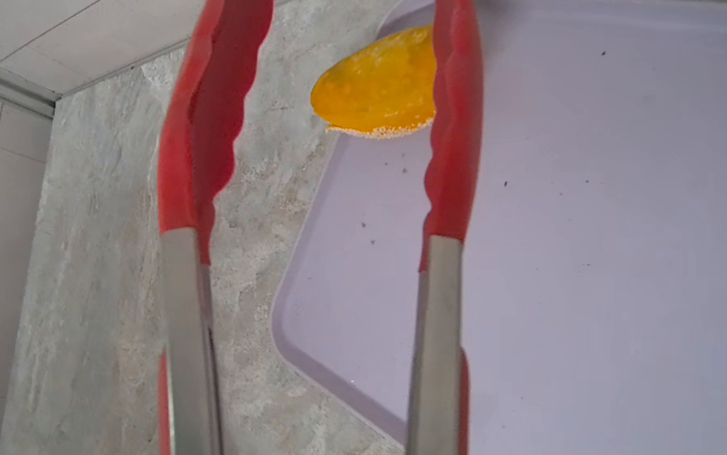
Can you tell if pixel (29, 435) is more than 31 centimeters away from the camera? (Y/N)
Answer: Y.
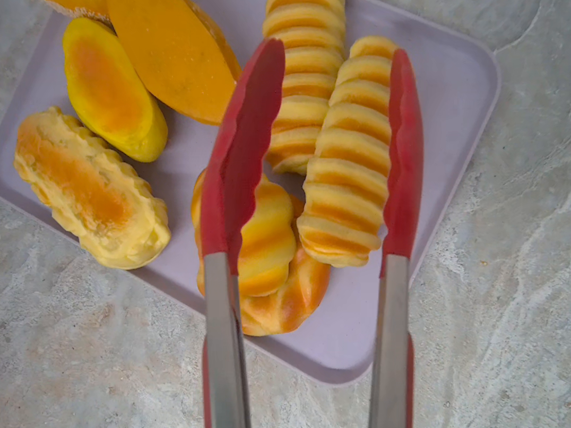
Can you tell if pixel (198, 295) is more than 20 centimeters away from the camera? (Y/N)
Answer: Y.
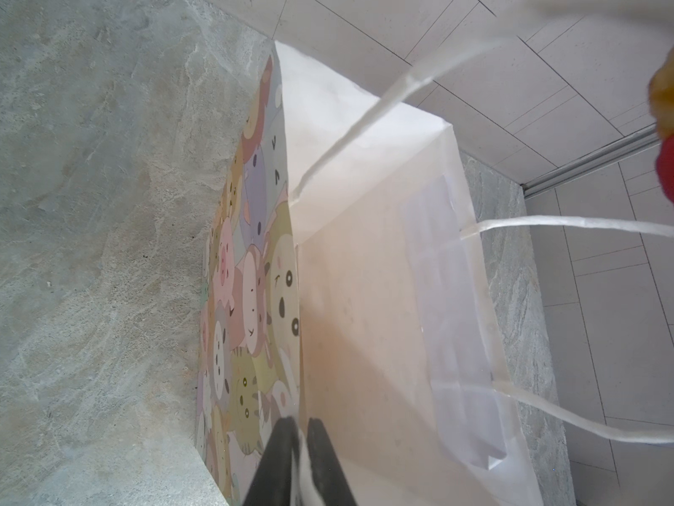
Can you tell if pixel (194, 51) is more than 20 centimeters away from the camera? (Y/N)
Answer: Y.
